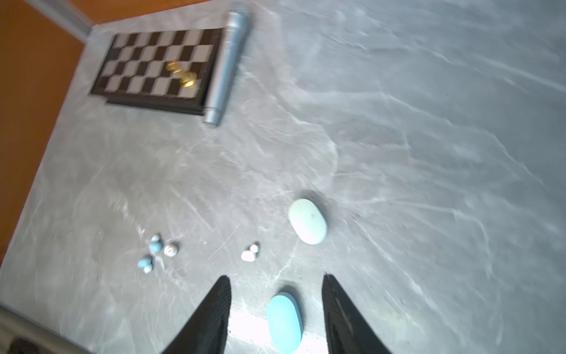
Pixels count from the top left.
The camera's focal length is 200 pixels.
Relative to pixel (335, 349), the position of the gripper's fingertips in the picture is higher.
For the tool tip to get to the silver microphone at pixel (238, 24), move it 6.6 centimetres to the left, 15.1 centimetres up and 39.3 centimetres forward.
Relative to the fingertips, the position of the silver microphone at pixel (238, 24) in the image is higher.
